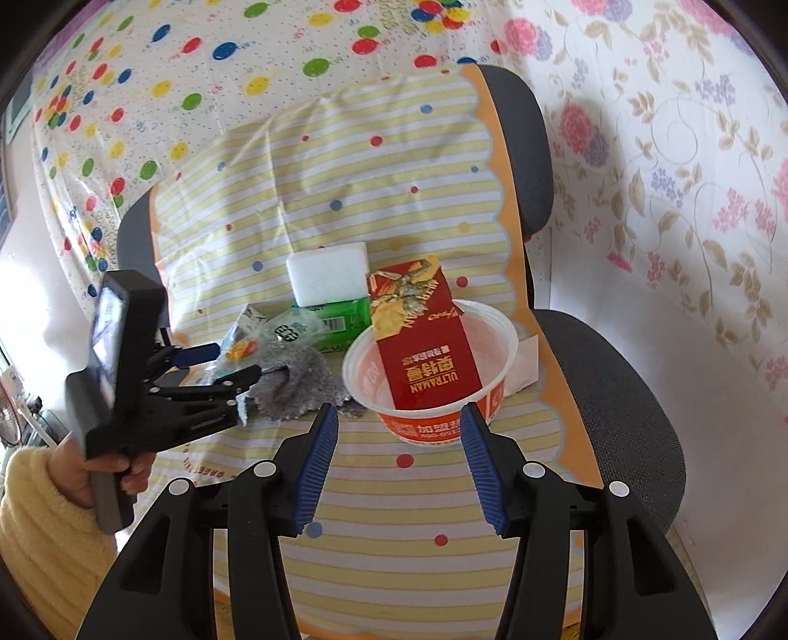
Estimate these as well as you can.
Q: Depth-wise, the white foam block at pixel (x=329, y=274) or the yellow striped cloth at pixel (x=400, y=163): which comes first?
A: the yellow striped cloth
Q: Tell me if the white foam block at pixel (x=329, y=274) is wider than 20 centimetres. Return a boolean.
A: false
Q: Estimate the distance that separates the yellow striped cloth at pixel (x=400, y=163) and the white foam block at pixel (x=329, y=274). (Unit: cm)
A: 17.3 centimetres
